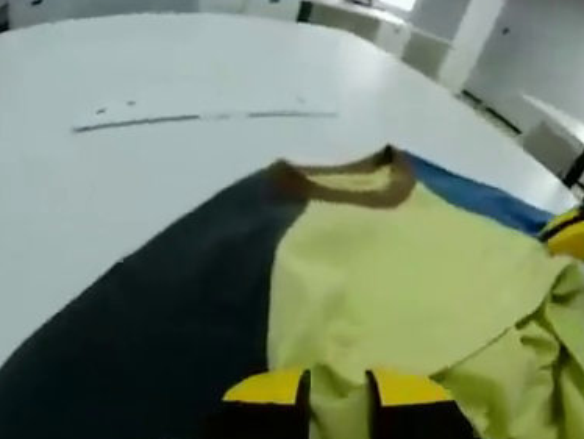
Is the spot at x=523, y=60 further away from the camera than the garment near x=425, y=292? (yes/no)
yes
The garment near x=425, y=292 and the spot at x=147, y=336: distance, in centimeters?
Somewhere around 15.8 cm.
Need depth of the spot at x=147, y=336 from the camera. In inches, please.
I'd estimate 5.5 in.
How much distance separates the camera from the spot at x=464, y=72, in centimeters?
About 350.1 cm from the camera.
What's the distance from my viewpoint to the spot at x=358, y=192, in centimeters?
Maybe 25.9 cm.
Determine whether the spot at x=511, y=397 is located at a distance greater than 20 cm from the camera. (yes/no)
no
